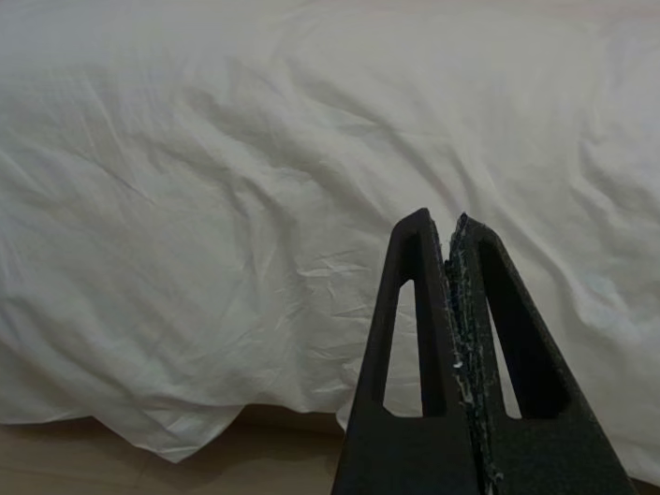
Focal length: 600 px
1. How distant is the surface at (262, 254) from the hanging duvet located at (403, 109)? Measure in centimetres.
19.4 cm
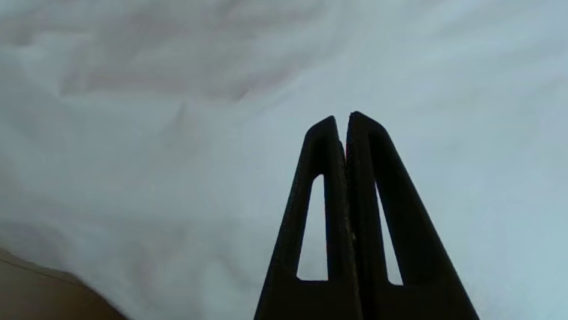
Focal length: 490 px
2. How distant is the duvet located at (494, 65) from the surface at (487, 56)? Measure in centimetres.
1.2 cm
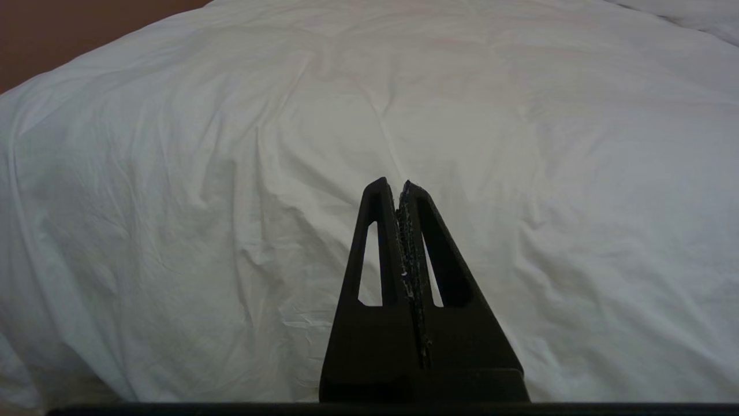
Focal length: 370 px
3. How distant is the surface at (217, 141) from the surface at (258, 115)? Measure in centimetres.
5.4 cm
